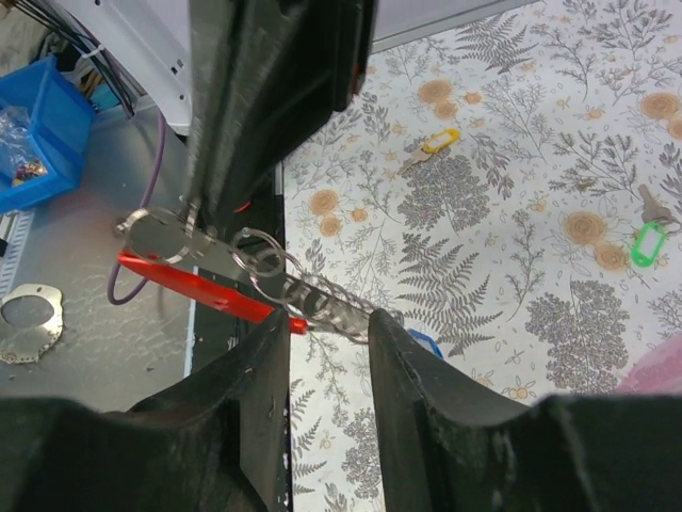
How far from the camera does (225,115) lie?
0.157 m

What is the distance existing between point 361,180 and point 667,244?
1.113 ft

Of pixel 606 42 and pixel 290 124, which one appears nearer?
pixel 290 124

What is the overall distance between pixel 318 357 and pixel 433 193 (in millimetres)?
238

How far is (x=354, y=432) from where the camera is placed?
454mm

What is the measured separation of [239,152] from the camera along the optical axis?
0.527 feet

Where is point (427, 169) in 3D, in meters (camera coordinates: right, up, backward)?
(0.108, 0.109, -0.580)

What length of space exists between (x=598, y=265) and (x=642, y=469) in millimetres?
492

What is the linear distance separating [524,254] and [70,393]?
574 millimetres

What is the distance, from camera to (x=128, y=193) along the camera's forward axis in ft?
2.392

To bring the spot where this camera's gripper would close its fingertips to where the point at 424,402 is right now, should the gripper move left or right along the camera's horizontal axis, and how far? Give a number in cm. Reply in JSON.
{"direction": "right", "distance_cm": 1.7}

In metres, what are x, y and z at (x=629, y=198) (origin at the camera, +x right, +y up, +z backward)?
(0.301, 0.060, -0.486)

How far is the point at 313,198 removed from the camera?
610mm

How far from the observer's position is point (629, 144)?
515 millimetres

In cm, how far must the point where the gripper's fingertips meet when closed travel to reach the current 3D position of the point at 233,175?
6.1

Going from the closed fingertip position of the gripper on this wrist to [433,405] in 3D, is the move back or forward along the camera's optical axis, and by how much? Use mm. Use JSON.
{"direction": "back", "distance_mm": 77}

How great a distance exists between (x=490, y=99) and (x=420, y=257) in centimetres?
24.3

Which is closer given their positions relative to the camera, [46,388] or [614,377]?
[614,377]

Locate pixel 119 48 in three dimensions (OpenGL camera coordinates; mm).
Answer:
(-211, 198, -434)

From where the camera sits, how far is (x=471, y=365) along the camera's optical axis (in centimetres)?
45.2

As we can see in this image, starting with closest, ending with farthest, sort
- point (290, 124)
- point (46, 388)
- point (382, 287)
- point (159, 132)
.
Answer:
point (290, 124)
point (382, 287)
point (46, 388)
point (159, 132)

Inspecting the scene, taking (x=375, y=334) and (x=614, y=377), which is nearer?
(x=375, y=334)

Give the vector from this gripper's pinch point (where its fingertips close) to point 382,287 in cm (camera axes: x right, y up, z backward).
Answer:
(5.0, -1.5, -37.2)

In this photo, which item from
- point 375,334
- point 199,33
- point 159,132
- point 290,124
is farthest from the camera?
point 159,132

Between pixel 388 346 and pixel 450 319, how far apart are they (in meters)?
0.387

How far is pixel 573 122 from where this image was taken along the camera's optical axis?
1.805 ft

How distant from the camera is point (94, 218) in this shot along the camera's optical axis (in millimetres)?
727
